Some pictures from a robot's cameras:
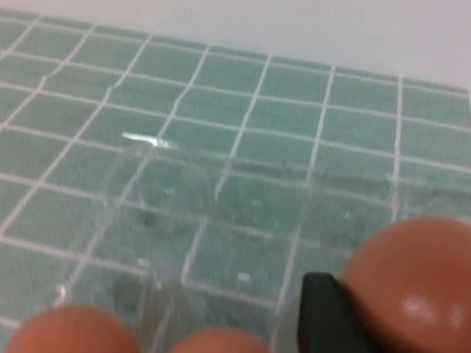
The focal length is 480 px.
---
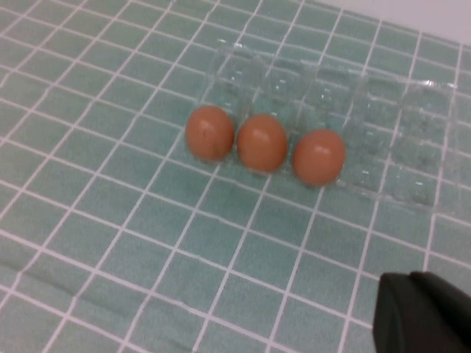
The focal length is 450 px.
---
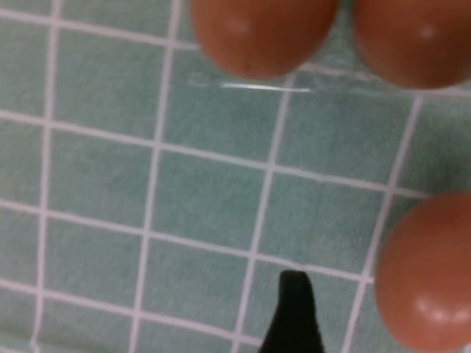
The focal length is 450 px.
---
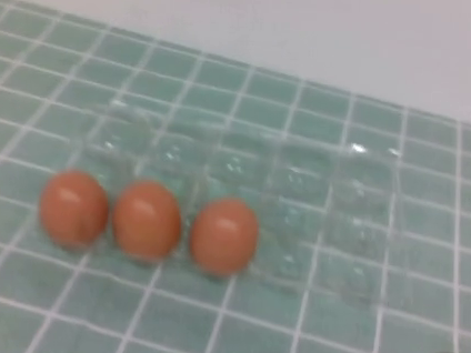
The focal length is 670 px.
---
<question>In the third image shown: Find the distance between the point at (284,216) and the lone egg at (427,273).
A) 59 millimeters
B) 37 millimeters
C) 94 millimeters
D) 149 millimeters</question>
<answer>A</answer>
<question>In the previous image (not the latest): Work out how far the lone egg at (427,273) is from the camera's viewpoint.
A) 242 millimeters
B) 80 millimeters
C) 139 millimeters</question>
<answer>C</answer>
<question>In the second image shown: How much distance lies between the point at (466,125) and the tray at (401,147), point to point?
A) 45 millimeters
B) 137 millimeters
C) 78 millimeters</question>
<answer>C</answer>
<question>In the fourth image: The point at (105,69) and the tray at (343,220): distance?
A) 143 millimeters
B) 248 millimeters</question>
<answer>B</answer>
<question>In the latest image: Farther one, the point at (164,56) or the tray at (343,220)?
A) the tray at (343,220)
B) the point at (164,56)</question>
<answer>B</answer>
